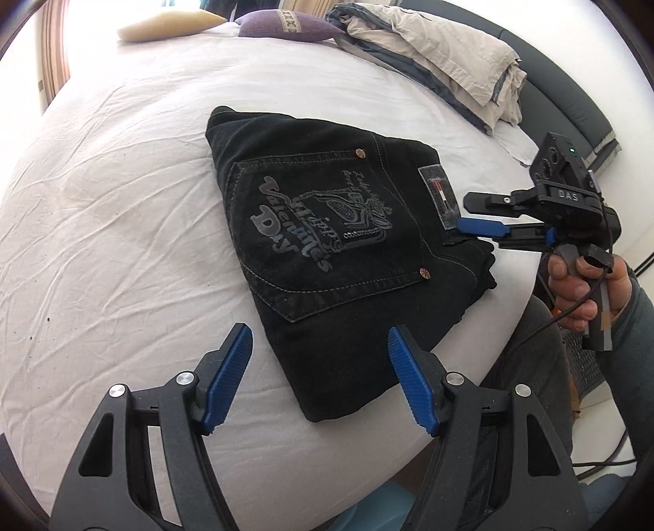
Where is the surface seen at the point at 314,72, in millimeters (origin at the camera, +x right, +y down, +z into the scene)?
(-17, -501, 518)

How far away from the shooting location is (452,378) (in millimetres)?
73

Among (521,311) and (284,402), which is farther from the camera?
(521,311)

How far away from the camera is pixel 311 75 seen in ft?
1.636

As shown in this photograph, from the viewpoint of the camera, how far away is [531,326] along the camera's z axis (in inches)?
12.21

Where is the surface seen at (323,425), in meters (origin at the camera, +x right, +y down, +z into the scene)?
(0.002, 0.123, 0.170)

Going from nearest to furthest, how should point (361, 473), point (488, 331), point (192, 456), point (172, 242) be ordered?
point (192, 456), point (361, 473), point (172, 242), point (488, 331)

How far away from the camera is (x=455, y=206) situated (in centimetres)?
27.2

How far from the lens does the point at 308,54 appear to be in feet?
2.005

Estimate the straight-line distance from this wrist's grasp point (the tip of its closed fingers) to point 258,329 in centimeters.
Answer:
8.1

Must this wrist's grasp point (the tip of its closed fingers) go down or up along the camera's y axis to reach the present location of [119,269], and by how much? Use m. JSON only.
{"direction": "up", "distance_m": 0.032}

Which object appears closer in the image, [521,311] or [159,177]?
[159,177]

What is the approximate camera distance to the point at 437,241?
0.255 m

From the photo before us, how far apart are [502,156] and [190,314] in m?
1.071

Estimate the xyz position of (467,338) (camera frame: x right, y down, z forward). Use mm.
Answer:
(172, 85, 254)

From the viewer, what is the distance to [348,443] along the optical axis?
0.547ft

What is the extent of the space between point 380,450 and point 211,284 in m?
0.202

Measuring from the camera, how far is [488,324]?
27.6 centimetres

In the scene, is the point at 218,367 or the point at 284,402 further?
the point at 284,402

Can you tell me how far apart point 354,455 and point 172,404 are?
0.169 meters

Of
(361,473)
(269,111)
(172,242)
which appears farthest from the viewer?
(269,111)

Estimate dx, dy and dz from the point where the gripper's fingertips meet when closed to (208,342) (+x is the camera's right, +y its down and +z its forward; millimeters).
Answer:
(-86, 23, 44)

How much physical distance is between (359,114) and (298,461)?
0.544 m

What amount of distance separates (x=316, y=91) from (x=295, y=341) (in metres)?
0.507

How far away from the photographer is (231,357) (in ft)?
0.304

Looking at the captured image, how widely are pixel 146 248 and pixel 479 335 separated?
37.7cm

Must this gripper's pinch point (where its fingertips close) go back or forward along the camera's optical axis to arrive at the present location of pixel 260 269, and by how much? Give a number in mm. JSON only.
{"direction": "forward", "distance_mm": 53}
